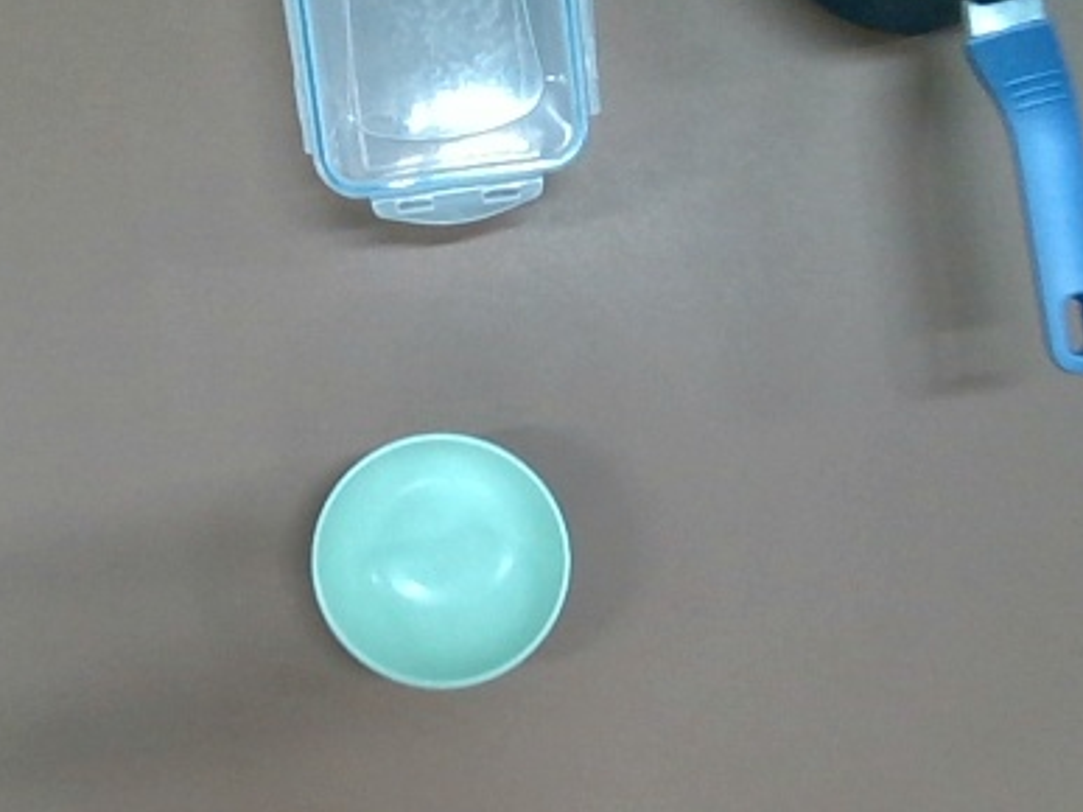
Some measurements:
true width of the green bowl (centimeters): 14.0
